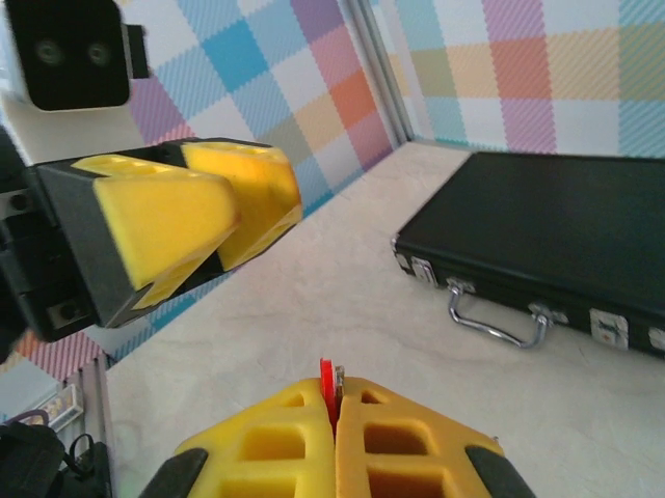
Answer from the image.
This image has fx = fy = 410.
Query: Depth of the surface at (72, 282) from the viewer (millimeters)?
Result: 158mm
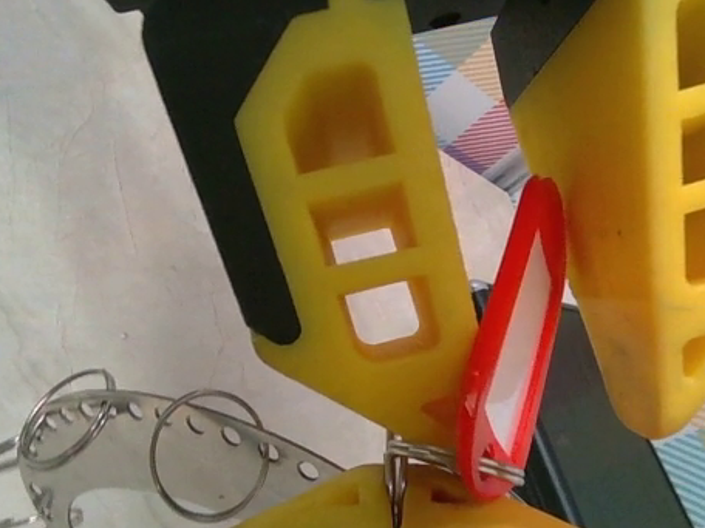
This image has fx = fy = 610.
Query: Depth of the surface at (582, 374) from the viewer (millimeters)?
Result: 526mm
